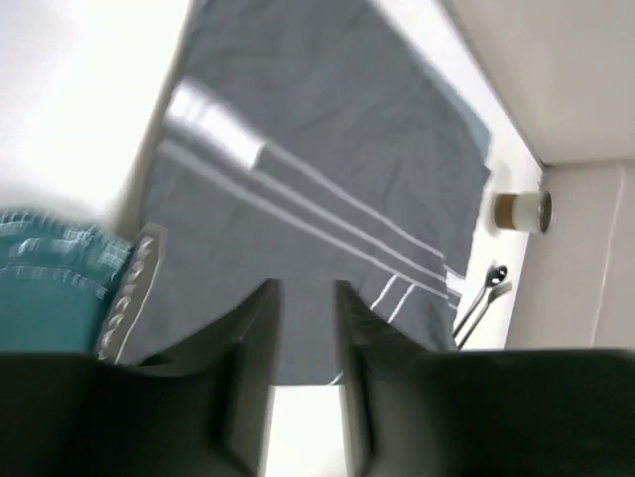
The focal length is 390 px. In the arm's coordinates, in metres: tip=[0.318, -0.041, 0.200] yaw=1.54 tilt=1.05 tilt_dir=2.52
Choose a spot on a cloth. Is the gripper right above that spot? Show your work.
Cloth: at (358, 191)
Going straight down, the gripper lands at: (142, 252)
Offset right in the picture: about 0.240 m
Offset up in the picture: about 0.049 m
Picture right, in the arm's axes = (cos(yaw), sin(yaw)) = (cos(1.54), sin(1.54)) = (0.031, 1.000)
Picture up, in the arm's axes = (-sin(yaw), cos(yaw)) = (-1.000, 0.031)
Move = offset right * picture right + offset up * picture up = 0.240 * (0.031, 1.000) + 0.049 * (-1.000, 0.031) = (-0.042, 0.242) m
Goal = tip + move = (0.318, -0.041) + (-0.042, 0.242) = (0.276, 0.201) m
Length of the move = sqrt((-0.042)^2 + 0.242^2) = 0.246 m
Lined up (within 0.02 m)? 0.246 >= 0.02, so no
